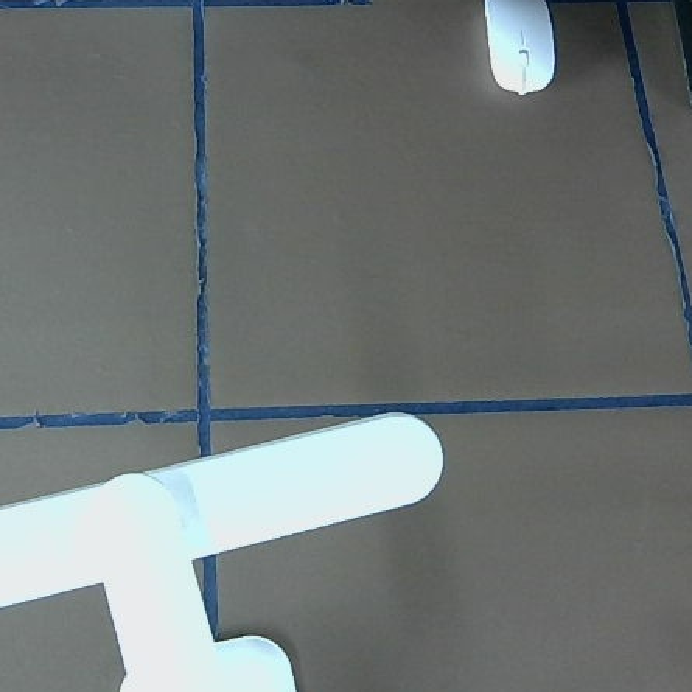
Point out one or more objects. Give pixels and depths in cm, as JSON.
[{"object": "white computer mouse", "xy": [518, 22], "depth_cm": 97.5}]
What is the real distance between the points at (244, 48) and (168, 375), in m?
0.318
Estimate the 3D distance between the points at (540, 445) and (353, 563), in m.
0.176
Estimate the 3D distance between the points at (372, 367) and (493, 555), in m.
0.170
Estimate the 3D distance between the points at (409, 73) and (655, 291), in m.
0.289
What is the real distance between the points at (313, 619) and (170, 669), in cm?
36.8
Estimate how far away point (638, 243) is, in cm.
91.6
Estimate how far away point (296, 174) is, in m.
0.928
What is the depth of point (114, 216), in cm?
90.2
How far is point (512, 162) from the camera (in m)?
0.943
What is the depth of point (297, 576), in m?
0.785
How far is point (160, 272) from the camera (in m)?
0.884
